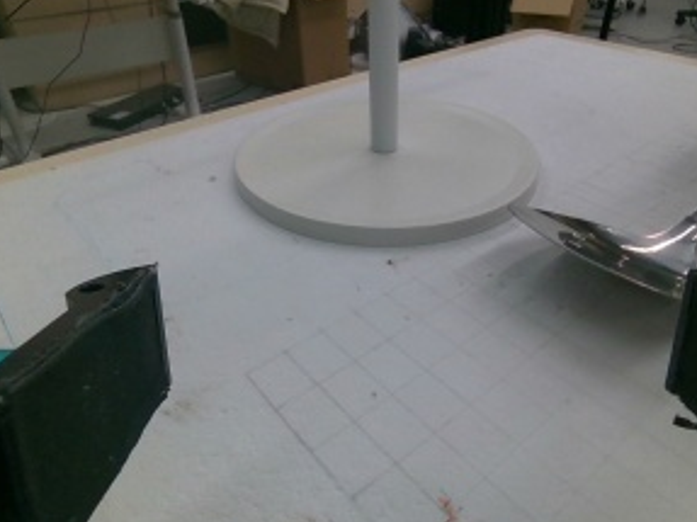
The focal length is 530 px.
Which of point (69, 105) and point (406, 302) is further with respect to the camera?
point (69, 105)

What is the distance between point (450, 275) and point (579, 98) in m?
0.30

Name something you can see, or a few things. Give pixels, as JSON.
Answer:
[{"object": "spoon", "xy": [627, 246]}]

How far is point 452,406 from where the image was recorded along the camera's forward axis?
20.6 cm

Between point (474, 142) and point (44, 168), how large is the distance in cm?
31.3

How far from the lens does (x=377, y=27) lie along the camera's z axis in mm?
318

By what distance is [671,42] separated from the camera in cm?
305.9

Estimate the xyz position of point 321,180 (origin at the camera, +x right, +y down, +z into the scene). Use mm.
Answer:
(-17, -51, 337)

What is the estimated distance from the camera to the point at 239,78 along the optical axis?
8.470ft

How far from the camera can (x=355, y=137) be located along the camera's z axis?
39.1 cm

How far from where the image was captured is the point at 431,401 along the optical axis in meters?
0.21

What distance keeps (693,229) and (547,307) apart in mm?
119

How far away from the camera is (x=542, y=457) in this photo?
18.6cm

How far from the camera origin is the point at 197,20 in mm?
2455

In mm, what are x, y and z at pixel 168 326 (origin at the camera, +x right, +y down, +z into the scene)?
(-84, 31, 249)

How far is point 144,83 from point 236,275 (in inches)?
96.54

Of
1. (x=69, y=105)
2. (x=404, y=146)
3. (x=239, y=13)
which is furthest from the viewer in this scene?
(x=69, y=105)

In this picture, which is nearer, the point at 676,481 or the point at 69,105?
the point at 676,481
